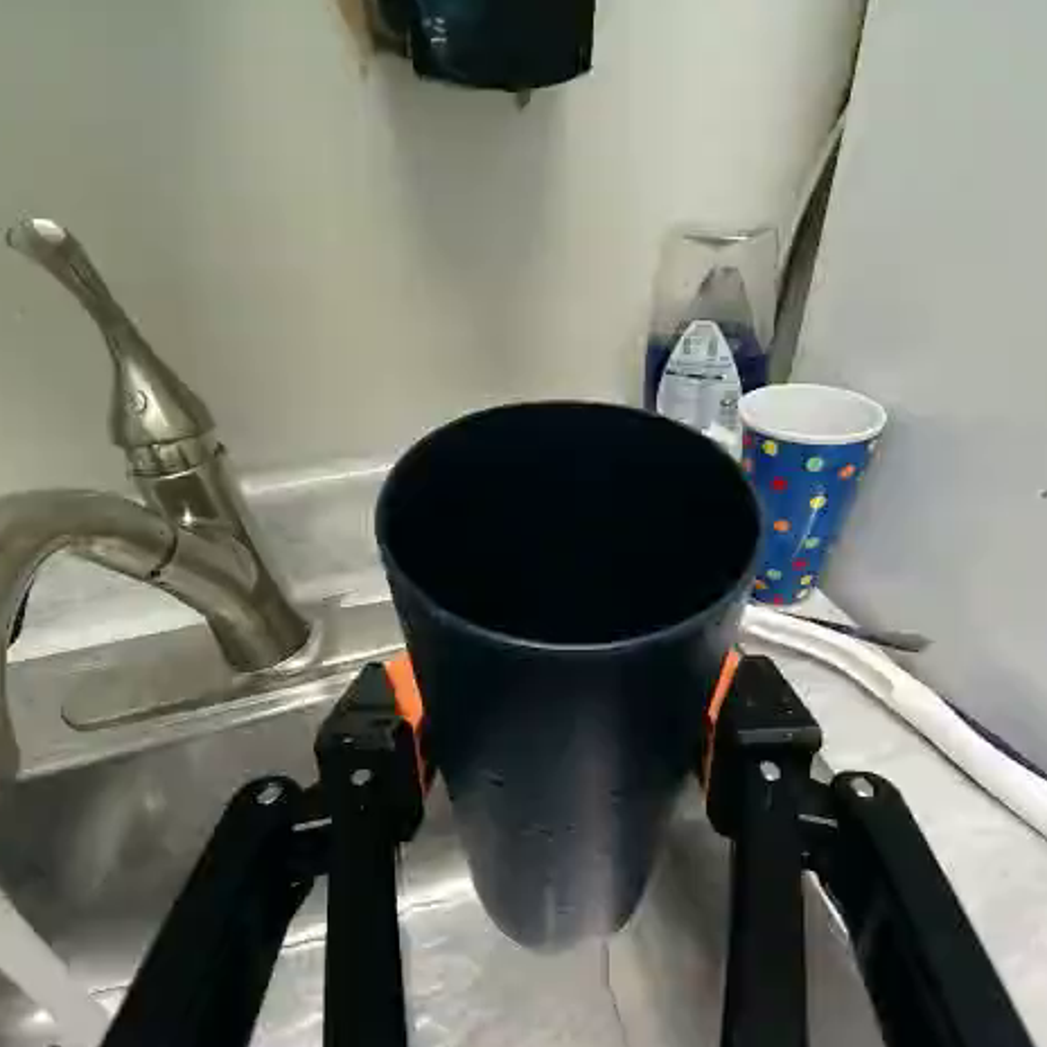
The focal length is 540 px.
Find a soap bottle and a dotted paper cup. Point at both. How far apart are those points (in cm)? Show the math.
Soap bottle: pixel (700, 371), depth ≈ 38.0 cm
Dotted paper cup: pixel (806, 488), depth ≈ 33.4 cm
Difference in the image plane ≈ 10.2 cm
Depth difference = 38.0 - 33.4 = 4.6 cm
Straight-line distance = √(difference in the image plane² + depth difference²) = √(10.2² + 4.6²) = 11.2 cm
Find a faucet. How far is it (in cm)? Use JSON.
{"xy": [111, 540], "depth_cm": 21.0}
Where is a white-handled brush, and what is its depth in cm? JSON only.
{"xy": [948, 732], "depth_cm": 29.5}
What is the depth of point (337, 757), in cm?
12.0
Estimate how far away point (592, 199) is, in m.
0.371
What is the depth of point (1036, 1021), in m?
0.208
